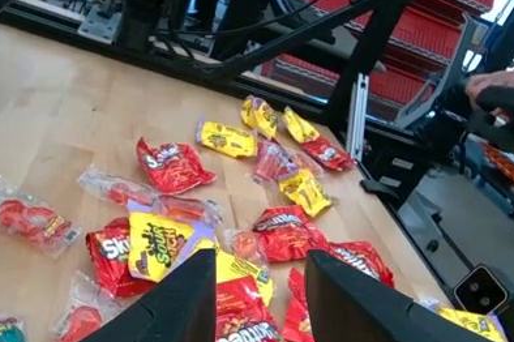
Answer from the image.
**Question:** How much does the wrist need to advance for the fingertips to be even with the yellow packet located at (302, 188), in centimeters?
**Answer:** 35.4 cm

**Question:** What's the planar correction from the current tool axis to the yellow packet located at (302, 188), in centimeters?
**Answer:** 7.0 cm right; 10.2 cm down

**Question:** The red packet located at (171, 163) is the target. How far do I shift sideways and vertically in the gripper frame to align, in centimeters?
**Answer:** 7.0 cm left; 6.2 cm down

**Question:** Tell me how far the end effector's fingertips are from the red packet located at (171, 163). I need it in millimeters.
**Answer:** 330 mm

